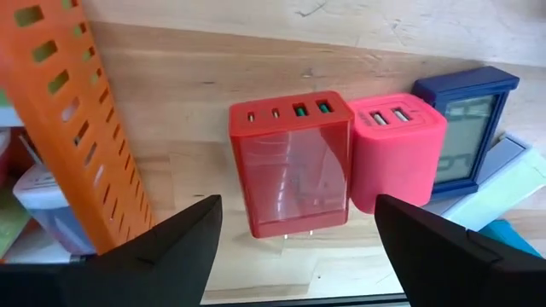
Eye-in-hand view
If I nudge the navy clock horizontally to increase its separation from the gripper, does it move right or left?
Right.
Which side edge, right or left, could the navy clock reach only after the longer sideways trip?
Left.
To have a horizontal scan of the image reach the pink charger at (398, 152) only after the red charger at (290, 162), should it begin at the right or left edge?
Left.
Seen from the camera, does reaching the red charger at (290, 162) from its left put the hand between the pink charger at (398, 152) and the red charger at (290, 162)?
No.
